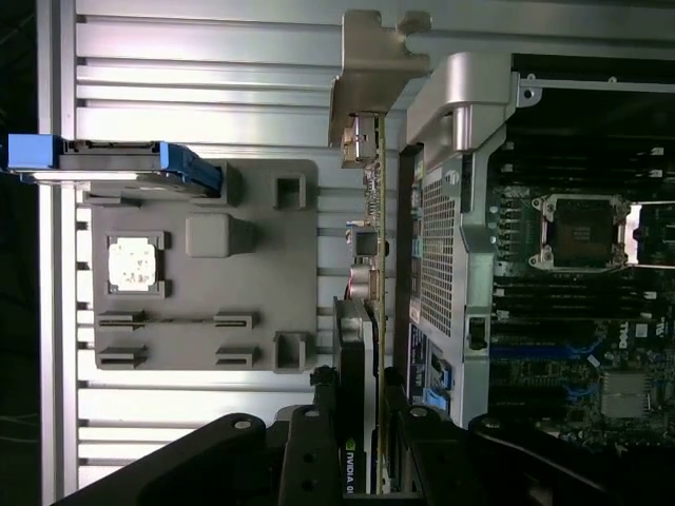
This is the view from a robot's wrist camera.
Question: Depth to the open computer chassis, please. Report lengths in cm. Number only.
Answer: 40.0

